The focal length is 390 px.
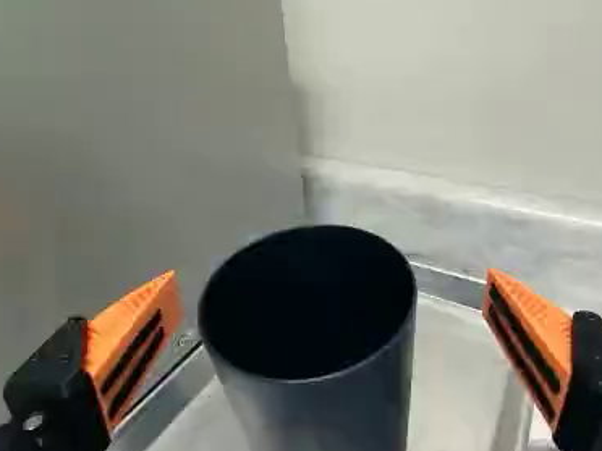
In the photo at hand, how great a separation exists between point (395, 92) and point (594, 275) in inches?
9.44

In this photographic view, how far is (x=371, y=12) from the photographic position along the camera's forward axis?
0.34 metres

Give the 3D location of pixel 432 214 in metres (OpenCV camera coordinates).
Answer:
(0.131, -0.012, 0.377)

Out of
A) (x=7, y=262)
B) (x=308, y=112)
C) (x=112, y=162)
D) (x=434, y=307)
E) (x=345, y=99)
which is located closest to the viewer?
(x=7, y=262)

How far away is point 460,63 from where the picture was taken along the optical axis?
317mm

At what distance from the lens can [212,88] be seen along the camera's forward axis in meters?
0.27

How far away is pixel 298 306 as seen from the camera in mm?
209

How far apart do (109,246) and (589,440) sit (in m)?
0.24

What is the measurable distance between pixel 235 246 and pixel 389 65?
22.1 cm

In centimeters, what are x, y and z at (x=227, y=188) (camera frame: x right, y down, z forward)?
(-5.6, -2.9, 29.8)

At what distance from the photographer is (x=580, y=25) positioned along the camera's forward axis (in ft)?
0.84

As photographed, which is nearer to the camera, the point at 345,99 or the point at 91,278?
the point at 91,278

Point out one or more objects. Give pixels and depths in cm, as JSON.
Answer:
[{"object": "metal tray", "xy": [452, 380], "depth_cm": 29.8}, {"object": "dark cup", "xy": [339, 438], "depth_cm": 14.4}]

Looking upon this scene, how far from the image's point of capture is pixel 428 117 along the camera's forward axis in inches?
14.10

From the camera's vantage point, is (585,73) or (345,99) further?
(345,99)

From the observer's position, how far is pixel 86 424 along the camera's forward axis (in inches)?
4.78

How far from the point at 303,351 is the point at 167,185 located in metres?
0.14

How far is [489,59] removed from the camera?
0.992ft
